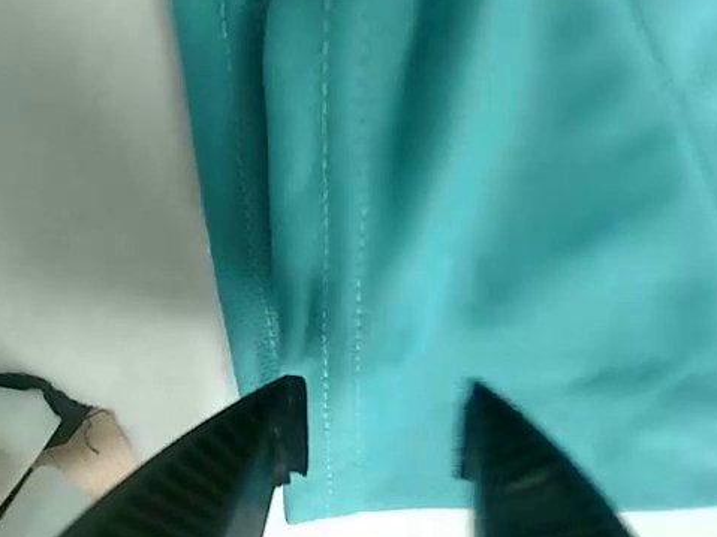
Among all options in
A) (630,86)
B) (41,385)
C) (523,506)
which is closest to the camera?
(523,506)

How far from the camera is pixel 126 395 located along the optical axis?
14.9 cm

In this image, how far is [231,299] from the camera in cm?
14.0

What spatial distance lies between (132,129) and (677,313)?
0.114m

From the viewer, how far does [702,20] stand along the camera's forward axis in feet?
0.393

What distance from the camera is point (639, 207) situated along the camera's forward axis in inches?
5.21

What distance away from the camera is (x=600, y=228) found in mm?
134

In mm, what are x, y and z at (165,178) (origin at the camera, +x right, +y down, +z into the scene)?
(-37, -17, 131)

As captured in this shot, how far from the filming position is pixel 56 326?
14.2cm

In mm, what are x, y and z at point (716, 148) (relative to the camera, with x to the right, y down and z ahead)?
(66, -22, 129)

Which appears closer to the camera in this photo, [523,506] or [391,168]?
[523,506]

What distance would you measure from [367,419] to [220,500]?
5.8 centimetres

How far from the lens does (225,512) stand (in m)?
0.093

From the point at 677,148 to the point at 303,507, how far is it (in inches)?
4.42

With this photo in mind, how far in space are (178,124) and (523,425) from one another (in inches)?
3.24

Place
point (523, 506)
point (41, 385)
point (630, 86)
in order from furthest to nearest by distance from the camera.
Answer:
point (41, 385), point (630, 86), point (523, 506)

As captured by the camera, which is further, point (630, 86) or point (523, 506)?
point (630, 86)

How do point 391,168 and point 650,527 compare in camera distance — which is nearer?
point 391,168

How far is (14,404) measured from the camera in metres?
0.142

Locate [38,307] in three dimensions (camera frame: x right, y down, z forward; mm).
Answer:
(-67, 8, 141)

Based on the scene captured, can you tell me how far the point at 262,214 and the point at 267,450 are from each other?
0.153 feet

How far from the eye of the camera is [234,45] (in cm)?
12.1

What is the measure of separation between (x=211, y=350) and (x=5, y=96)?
2.46 inches
